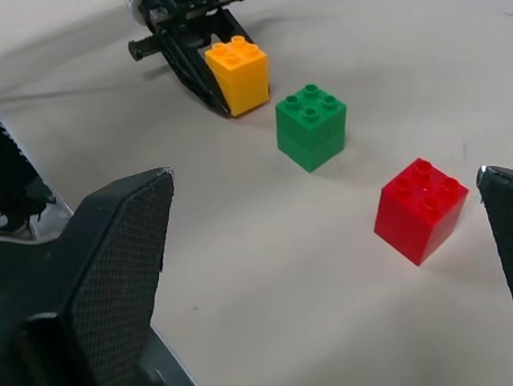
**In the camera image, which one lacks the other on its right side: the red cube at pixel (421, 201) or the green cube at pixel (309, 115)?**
the red cube

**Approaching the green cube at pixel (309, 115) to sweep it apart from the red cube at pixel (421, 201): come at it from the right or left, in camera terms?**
right

